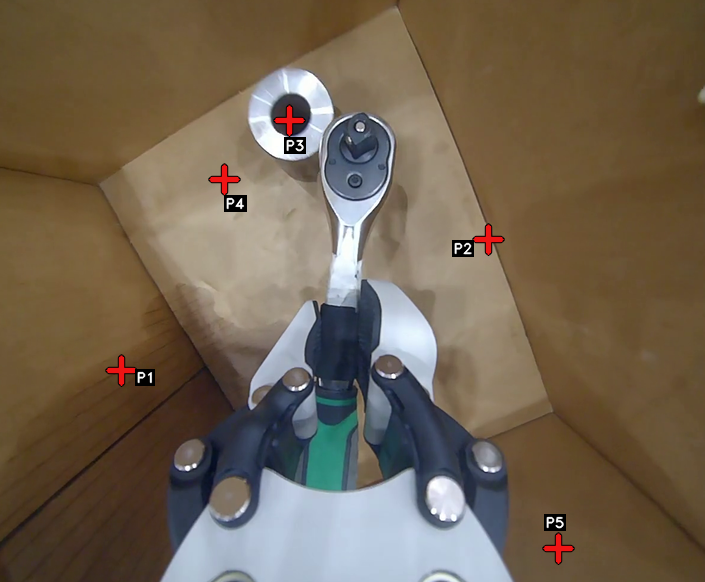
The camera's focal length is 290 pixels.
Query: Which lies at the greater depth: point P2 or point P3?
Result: It's point P2.
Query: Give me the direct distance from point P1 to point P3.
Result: Around 6.2 in.
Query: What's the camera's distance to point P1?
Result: Roughly 5.8 in.
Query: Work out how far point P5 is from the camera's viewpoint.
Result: 5.3 in.
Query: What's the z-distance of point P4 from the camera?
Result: I'd say 7.3 in.
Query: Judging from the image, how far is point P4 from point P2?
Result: ~7.0 in
